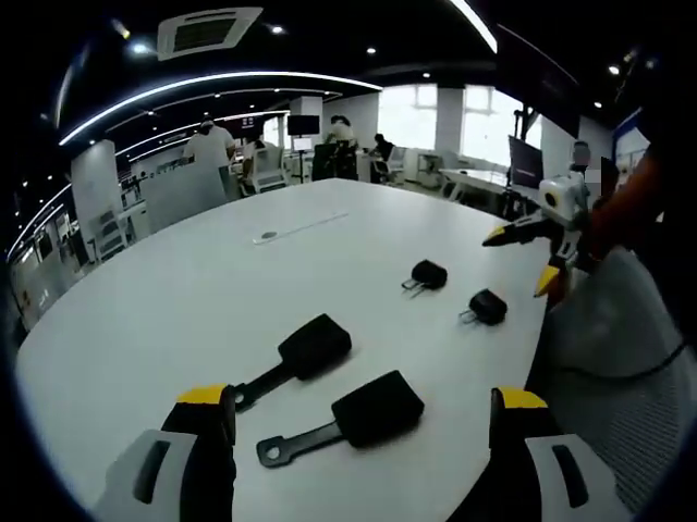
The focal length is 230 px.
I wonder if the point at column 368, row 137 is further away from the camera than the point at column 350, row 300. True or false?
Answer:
true
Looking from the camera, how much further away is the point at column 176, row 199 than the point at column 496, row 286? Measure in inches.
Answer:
18 in
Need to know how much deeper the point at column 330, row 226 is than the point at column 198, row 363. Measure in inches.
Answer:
14 in
